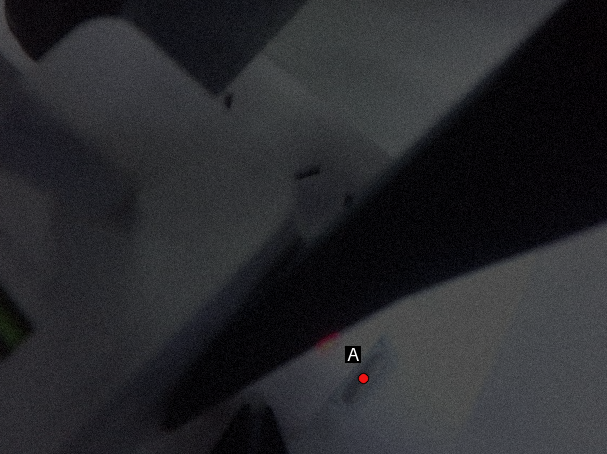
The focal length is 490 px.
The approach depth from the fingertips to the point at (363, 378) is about 2.1cm.
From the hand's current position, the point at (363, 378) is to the right.
